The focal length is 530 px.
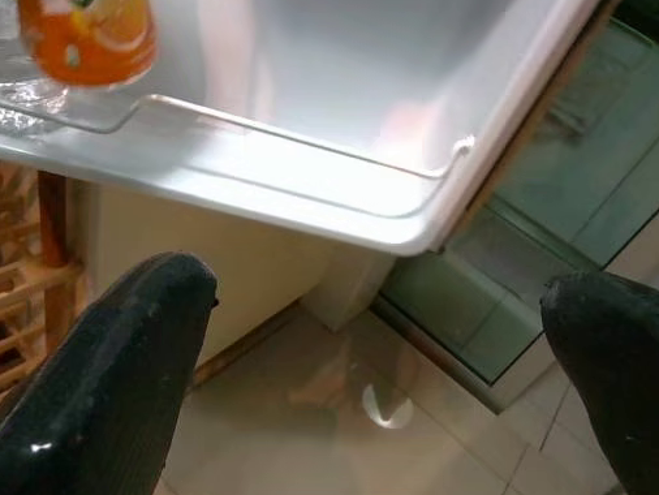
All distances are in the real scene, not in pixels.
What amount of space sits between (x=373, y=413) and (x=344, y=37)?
2.729 ft

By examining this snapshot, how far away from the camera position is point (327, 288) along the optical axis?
41.73 inches

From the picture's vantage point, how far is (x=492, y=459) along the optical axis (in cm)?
100.6

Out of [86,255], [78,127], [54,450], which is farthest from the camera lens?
[86,255]

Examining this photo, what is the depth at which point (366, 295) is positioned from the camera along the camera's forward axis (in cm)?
108.0

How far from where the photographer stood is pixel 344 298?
3.437 ft

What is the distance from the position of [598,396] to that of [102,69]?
20.3 cm

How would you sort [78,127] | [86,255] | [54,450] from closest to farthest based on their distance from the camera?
[54,450]
[78,127]
[86,255]

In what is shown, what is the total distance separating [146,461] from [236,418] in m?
0.896

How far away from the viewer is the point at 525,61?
26.4 cm

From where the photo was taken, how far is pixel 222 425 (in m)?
0.907

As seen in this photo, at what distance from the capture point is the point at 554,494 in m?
0.993

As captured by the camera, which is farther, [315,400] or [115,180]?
[315,400]

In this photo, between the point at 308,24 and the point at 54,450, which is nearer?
the point at 54,450

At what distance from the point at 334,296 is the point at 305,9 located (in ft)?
2.657

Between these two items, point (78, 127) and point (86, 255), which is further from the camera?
point (86, 255)

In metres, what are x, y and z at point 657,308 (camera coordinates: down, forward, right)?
(0.009, 0.075, 0.047)

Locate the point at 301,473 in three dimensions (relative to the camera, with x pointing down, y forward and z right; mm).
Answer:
(382, 898, -48)

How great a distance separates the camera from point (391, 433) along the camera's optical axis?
3.225 feet

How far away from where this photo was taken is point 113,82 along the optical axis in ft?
0.695

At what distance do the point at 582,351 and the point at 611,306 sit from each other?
1.2cm

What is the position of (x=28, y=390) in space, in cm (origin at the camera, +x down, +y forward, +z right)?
(1.7, 6.2, -3.5)

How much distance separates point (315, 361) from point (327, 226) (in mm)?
769
